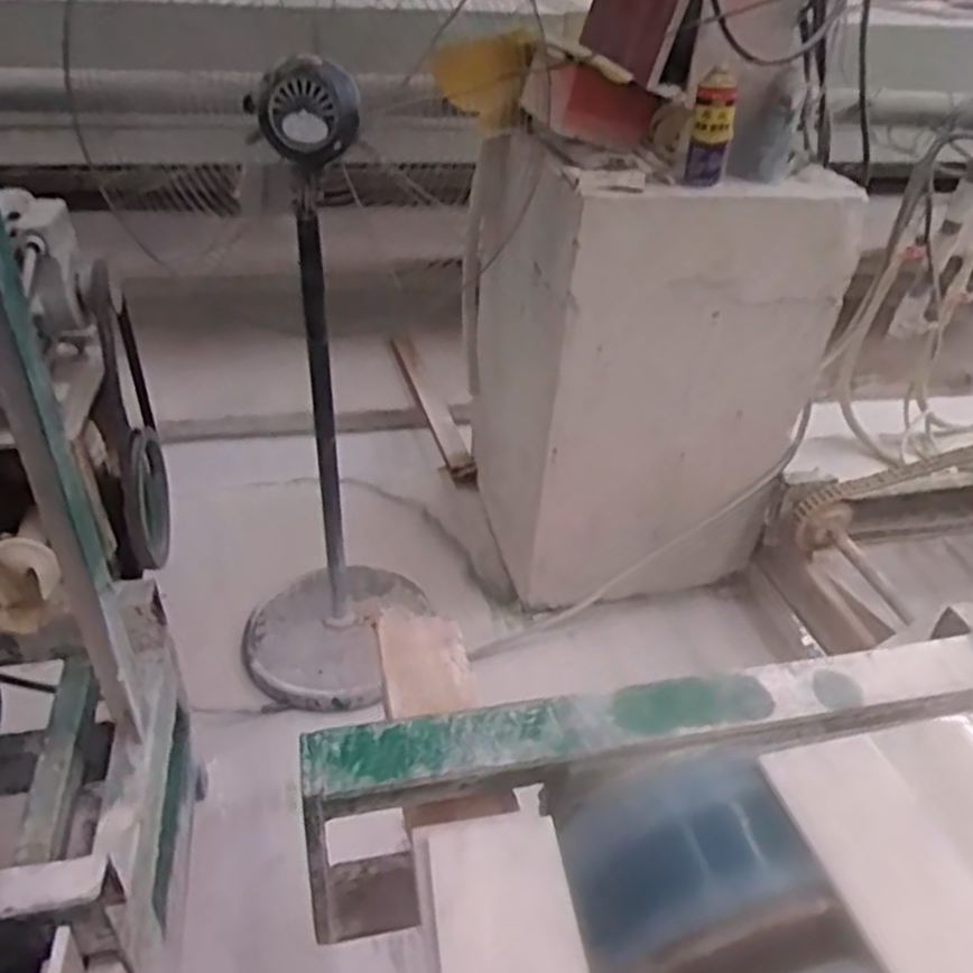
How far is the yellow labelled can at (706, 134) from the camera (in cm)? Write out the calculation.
Opposite edges: (720, 66), (704, 187)
Actual span ≈ 20.1 cm
Span in pixels = √((720 − 704)² + (187 − 66)²) = 122 px
Focal length ≈ 790 px
Distance from the camera = focal length × actual span ÷ span in pixels = 790 × 20.1 ÷ 122 = 130.2 cm
